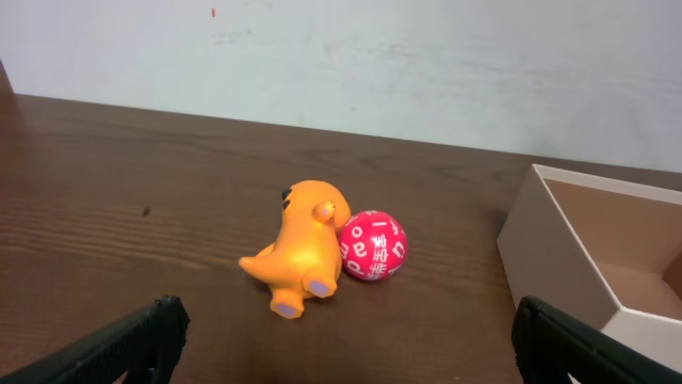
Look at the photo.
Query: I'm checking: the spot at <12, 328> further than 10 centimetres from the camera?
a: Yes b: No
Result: a
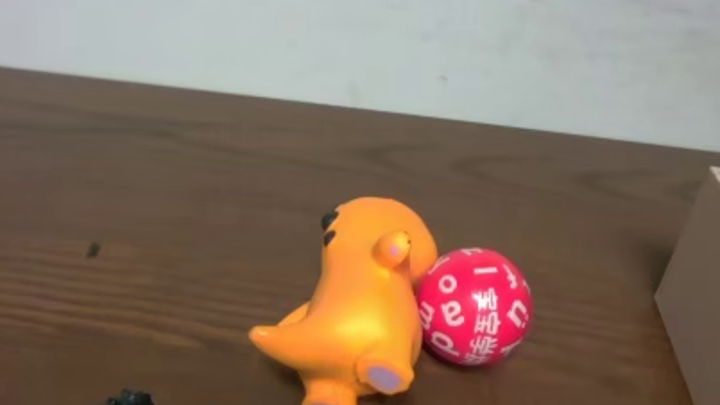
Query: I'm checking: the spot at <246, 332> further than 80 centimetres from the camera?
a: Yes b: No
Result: b
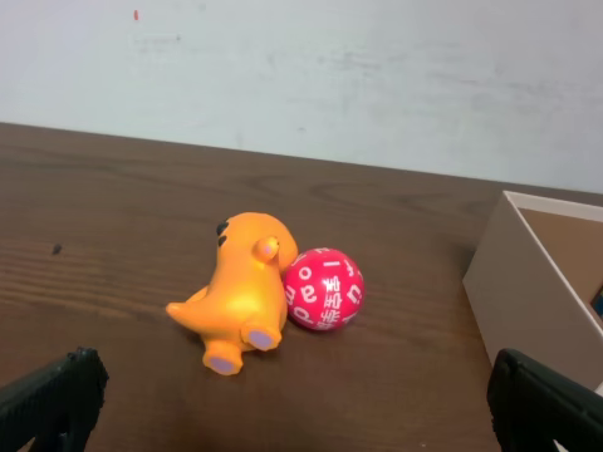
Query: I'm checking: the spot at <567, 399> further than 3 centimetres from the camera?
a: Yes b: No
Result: a
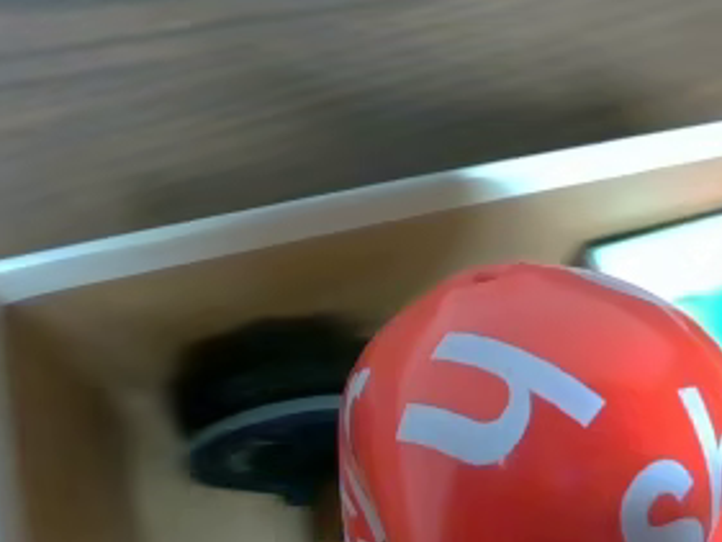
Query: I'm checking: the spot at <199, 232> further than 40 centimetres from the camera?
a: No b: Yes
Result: a
